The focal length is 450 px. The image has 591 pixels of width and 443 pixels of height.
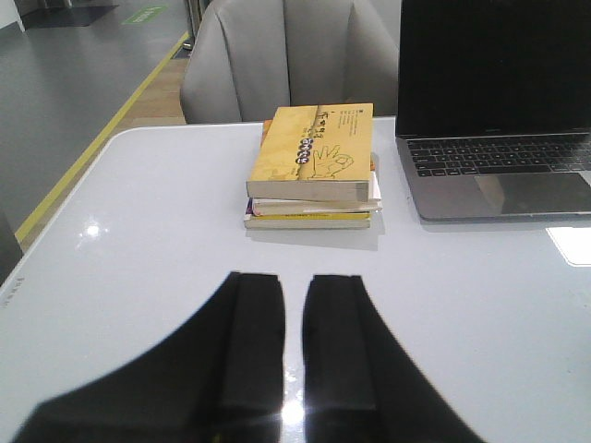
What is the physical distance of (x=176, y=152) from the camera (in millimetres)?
727

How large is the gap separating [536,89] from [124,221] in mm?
611

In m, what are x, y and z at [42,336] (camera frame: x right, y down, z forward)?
(-0.245, 0.131, 0.442)

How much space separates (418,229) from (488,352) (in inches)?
6.79

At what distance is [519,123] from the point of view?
69.3 cm

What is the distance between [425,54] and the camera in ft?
2.135

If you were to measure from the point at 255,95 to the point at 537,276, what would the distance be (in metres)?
0.728

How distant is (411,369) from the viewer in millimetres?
79

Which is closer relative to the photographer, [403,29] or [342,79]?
[403,29]

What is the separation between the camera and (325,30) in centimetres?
98.5

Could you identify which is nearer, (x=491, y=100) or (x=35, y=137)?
(x=491, y=100)

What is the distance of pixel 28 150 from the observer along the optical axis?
2.406m

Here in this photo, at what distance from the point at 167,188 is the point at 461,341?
16.91 inches

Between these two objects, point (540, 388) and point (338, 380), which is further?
point (540, 388)

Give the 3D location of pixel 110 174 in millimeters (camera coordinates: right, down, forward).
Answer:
(-279, -39, 682)

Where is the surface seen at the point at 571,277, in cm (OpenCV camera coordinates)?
(28.0, 7.8, 46.5)

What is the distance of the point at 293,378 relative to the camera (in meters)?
0.389

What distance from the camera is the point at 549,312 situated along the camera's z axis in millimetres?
431

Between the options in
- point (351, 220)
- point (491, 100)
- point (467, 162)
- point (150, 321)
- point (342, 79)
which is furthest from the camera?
point (342, 79)

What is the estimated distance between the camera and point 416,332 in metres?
0.420

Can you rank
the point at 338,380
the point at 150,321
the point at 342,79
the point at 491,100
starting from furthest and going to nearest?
the point at 342,79
the point at 491,100
the point at 150,321
the point at 338,380

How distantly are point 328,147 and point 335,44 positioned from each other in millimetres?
495

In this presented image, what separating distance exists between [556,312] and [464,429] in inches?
17.03
